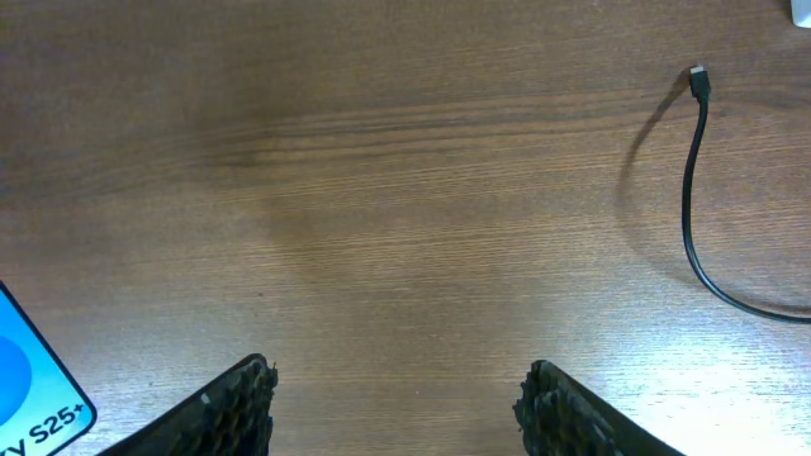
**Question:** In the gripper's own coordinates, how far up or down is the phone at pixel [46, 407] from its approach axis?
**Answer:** down: 10.8 cm

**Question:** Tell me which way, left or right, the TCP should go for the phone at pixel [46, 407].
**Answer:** left

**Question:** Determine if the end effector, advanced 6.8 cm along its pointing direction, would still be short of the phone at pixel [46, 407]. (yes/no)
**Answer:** yes

